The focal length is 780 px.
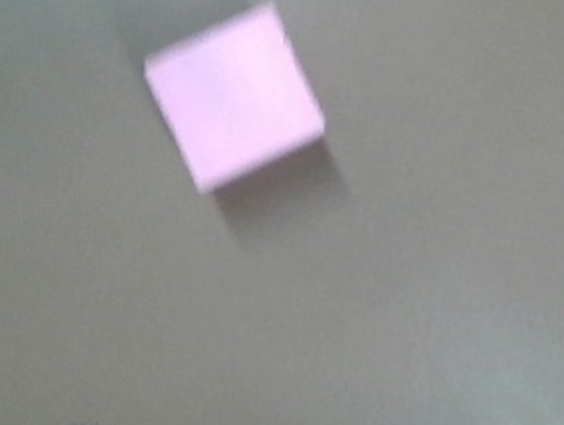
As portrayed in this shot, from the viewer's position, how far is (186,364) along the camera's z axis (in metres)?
0.410

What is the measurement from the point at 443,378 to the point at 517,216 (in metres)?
0.095

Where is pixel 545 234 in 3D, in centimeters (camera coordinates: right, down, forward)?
(14.2, 1.2, 40.5)

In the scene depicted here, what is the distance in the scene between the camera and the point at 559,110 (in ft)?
1.319

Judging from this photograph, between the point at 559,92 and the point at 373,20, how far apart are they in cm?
10.8

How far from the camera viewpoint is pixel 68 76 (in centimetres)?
40.4

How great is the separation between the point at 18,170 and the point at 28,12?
0.079 meters

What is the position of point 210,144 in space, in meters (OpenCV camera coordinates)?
(-0.031, -0.030, 0.345)

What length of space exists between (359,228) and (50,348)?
16.8 centimetres

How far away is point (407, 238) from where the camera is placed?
1.332 ft

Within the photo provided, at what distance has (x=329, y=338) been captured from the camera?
409mm

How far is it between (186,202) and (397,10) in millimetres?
149

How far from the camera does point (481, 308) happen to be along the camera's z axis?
1.337 feet

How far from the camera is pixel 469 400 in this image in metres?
0.410

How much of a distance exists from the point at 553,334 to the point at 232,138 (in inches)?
8.08

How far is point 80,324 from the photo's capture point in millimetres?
410

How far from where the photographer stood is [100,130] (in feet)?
1.330

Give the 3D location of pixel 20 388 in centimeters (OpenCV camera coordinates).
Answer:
(-13.0, 8.8, 41.2)
